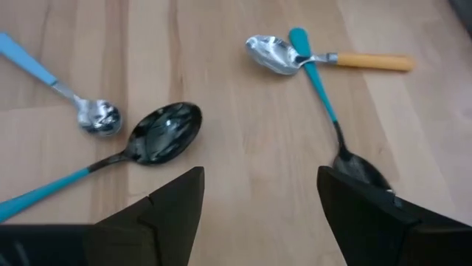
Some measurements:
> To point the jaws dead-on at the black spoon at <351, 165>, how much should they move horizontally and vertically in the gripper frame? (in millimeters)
Right: 84 millimeters, down: 38 millimeters
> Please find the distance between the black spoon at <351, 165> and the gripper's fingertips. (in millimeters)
121 millimeters
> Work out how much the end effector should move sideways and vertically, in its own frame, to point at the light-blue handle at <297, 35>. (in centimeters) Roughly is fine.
Right: 5 centimeters, up: 6 centimeters
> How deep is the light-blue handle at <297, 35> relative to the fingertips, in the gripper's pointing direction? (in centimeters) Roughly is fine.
18 centimeters
